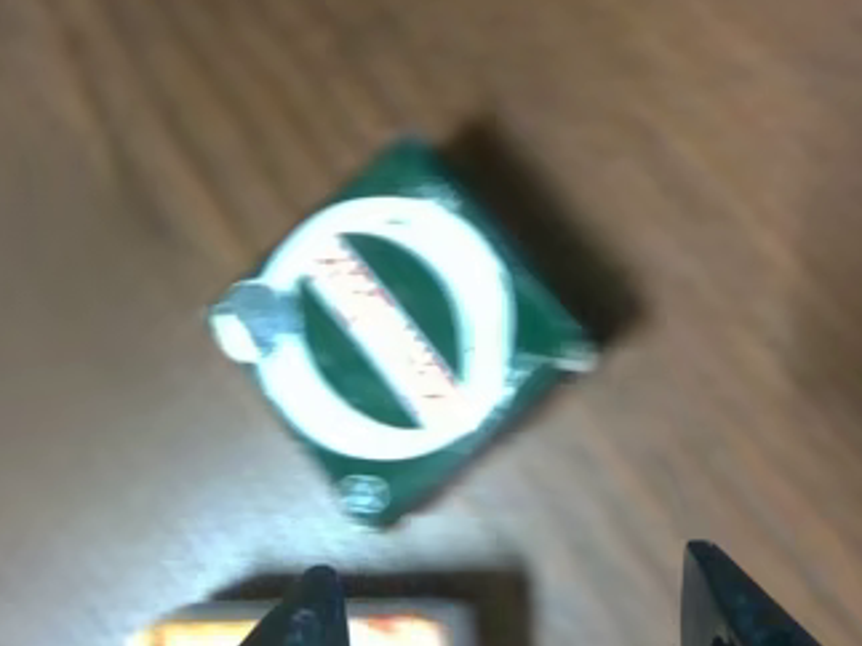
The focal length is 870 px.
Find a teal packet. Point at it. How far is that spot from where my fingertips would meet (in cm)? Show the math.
Where the fingertips would meet: pixel (486, 629), depth ≈ 9.5 cm
Teal packet: pixel (398, 329), depth ≈ 18.4 cm
Ahead = object depth − fingertip depth = 18.4 − 9.5 = 8.9 cm
Right of the fingertips ≈ -1.9 cm
Down from the fingertips ≈ -3.1 cm
Straight-line distance = √(ahead² + right² + down²) = √(8.9² + (-1.9)² + (-3.1)²) = 9.6 cm
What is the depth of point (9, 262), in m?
0.241
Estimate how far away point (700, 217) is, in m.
0.194
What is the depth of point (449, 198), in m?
0.185
